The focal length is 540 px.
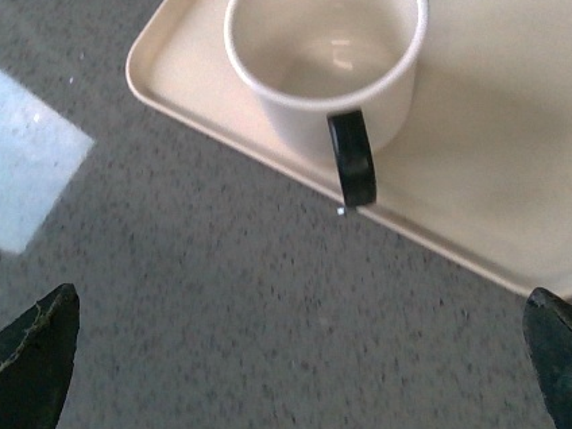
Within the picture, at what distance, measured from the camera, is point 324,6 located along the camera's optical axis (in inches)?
11.53

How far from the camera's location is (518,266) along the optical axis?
287 millimetres

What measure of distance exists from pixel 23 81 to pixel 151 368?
0.225 meters

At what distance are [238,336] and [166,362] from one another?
1.68 inches

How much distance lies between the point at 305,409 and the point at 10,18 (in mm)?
349

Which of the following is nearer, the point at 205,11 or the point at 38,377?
the point at 38,377

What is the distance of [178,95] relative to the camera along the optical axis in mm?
345

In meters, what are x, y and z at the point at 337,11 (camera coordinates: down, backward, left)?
(-0.115, -0.299, -0.029)

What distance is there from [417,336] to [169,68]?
0.749 feet

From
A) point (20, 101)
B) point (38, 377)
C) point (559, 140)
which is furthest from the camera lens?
point (20, 101)

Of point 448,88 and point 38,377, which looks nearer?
point 38,377

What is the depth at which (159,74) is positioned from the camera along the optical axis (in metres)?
0.352

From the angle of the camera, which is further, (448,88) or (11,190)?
(11,190)

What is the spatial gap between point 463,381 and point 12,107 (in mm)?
334

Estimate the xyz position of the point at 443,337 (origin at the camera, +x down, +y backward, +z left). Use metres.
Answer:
(0.063, -0.284, -0.080)

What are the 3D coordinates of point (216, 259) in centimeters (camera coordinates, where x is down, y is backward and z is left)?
(2.6, -31.3, 4.1)

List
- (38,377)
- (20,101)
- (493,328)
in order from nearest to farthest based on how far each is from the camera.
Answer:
1. (38,377)
2. (493,328)
3. (20,101)

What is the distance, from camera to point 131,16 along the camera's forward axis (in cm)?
37.3

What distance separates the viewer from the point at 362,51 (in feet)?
1.072

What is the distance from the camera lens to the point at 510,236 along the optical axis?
0.292 metres

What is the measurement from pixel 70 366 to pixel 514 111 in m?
0.287

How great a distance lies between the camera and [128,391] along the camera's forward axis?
11.75 inches

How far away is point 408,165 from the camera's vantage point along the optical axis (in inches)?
12.22
